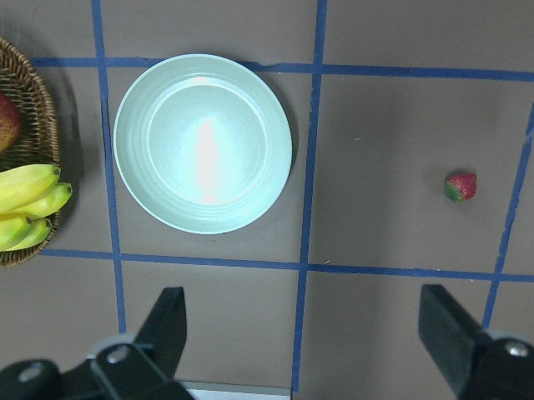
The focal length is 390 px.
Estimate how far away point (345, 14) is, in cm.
40.2
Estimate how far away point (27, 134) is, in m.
0.45
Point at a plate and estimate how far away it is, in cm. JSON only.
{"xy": [203, 135], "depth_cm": 44.1}
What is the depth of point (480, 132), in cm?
43.1
